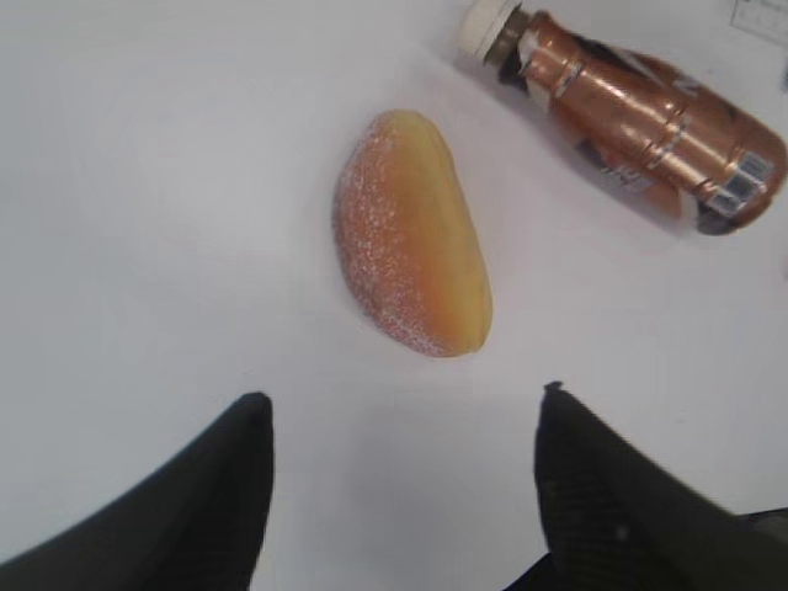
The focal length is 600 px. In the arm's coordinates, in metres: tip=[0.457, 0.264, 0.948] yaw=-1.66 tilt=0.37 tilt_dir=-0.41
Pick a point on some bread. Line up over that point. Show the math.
Bread: pixel (413, 233)
Where the gripper would land: (353, 331)
Gap right in the picture ≈ 0.021 m
Gap up in the picture ≈ 0.048 m
Picture right, in the arm's axes = (cos(yaw), sin(yaw)) = (cos(-1.66), sin(-1.66)) = (-0.089, -0.996)
Picture up, in the arm's axes = (-sin(yaw), cos(yaw)) = (0.996, -0.089)
Move = gap right × picture right + gap up × picture up = 0.021 × (-0.089, -0.996) + 0.048 × (0.996, -0.089) = (0.046, -0.025) m
Target = tip + move = (0.457, 0.264) + (0.046, -0.025) = (0.503, 0.239) m
Distance to move = √(0.046² + (-0.025)²) = 0.052 m
Lined up to begin with (within 0.02 m)? 0.052 ≥ 0.02, so no
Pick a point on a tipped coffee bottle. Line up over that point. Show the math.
Tipped coffee bottle: pixel (640, 113)
Where the gripper would land: (353, 331)
Gap right in the picture ≈ 0.124 m
Gap up in the picture ≈ 0.103 m
Picture right, in the arm's axes = (cos(yaw), sin(yaw)) = (cos(-1.66), sin(-1.66)) = (-0.089, -0.996)
Picture up, in the arm's axes = (-sin(yaw), cos(yaw)) = (0.996, -0.089)
Move = gap right × picture right + gap up × picture up = 0.124 × (-0.089, -0.996) + 0.103 × (0.996, -0.089) = (0.092, -0.133) m
Target = tip + move = (0.457, 0.264) + (0.092, -0.133) = (0.549, 0.131) m
Distance to move = √(0.092² + (-0.133)²) = 0.162 m
Lined up to begin with (within 0.02 m)? 0.162 ≥ 0.02, so no
